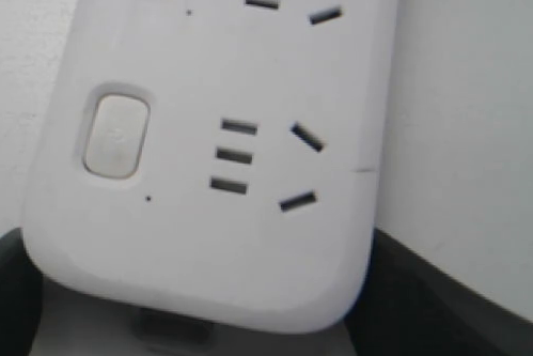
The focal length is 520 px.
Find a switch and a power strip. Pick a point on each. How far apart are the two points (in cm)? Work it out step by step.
Switch: at (116, 133), depth ≈ 9.7 cm
Power strip: at (205, 171), depth ≈ 9.4 cm
Gap across the image ≈ 1.8 cm
Depth gap = 9.7 − 9.4 = 0.3 cm
Total distance = √(gap across the image² + depth gap²) = √(1.8² + 0.3²) = 1.8 cm
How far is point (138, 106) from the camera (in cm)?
9.8
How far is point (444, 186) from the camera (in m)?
0.14
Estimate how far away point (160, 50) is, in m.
0.10
